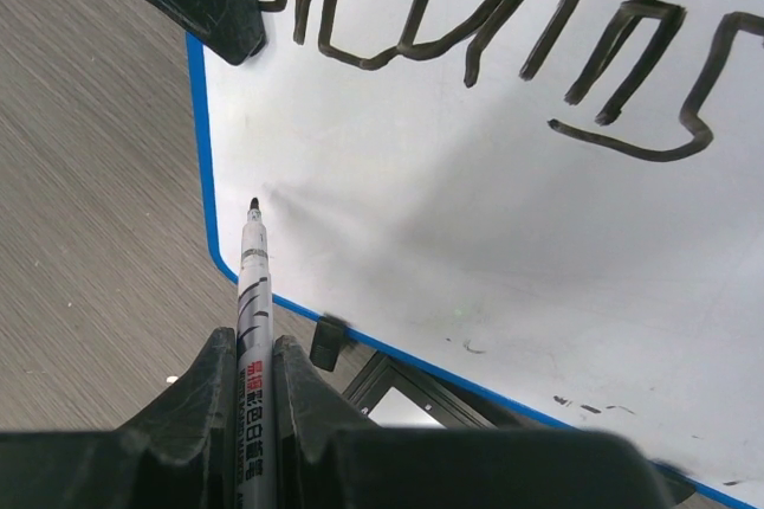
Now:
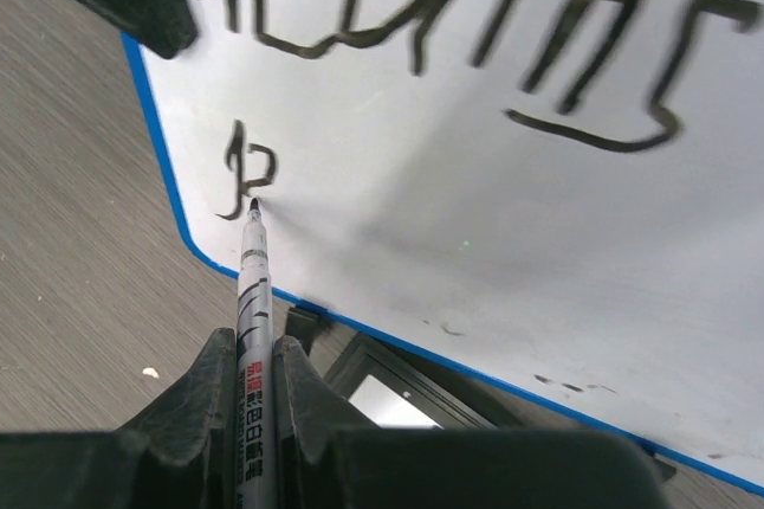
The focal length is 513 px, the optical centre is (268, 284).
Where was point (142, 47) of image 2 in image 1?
[208, 54]
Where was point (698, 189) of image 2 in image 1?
[728, 198]
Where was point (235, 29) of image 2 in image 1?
[301, 40]
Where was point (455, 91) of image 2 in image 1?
[502, 102]
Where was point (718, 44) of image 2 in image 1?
[753, 60]
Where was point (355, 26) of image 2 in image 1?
[417, 39]
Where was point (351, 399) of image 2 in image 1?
[375, 412]
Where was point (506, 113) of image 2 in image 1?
[549, 122]
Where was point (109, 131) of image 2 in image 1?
[150, 147]
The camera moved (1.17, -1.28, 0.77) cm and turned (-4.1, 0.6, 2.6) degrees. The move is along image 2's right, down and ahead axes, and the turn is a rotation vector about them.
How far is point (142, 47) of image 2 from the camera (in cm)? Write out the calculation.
Same point in image 1: (208, 54)
Lens distortion: small
With the camera's turn undone = (208, 54) rotated by (4.1, -0.6, -2.6) degrees = (189, 11)
Parallax in x = 189 - 142 = 47 px
Pixels from centre = 189 - 268 = -79 px
Depth = (focal length × move right - pixels from centre × move ahead) / parallax = (513 × 1.17 - (-79) × 0.77) / 47 = (600.21 - (-60.83)) / 47 = 661.04 / 47 = 14.1 cm
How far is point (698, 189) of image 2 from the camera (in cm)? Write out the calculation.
Same point in image 1: (728, 198)
Lens distortion: small
With the camera's turn undone = (728, 198) rotated by (4.1, -0.6, -2.6) degrees = (720, 140)
Parallax in y = 140 - 189 = -49 px
Pixels from centre = 140 - 284 = -144 px
Depth = (focal length × move down - pixels from centre × move ahead) / parallax = (513 × (-1.28) - (-144) × 0.77) / (-49) = (-656.64 - (-110.88)) / (-49) = -545.76 / (-49) = 11.1 cm
